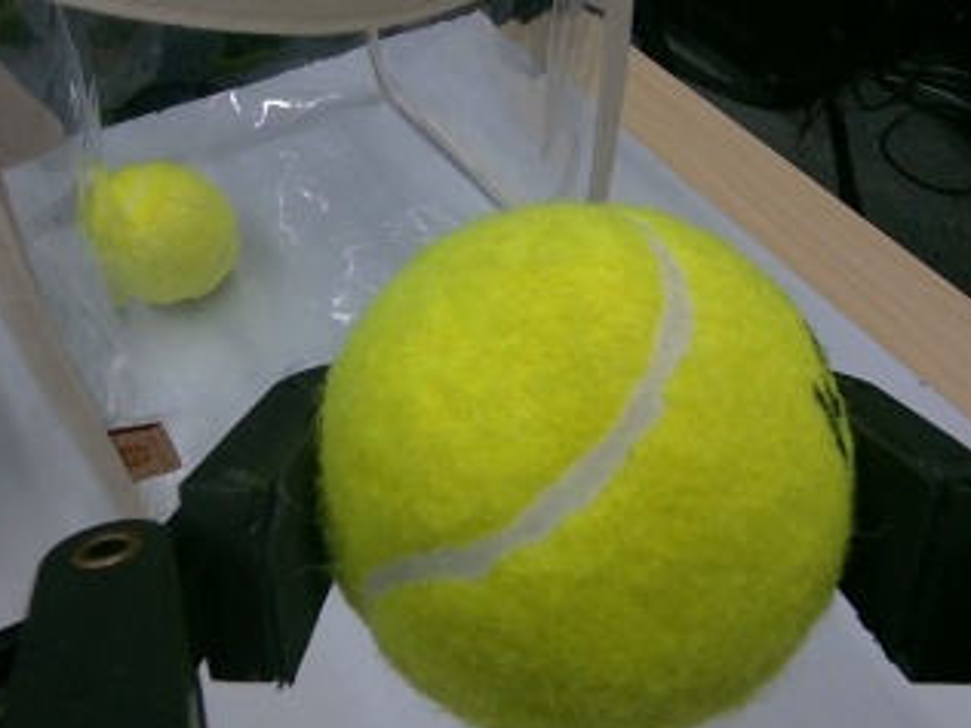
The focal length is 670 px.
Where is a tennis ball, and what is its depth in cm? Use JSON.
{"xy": [158, 216], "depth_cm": 29.1}
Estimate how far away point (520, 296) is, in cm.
6.8
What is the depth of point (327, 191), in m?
0.389
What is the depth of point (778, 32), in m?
1.442
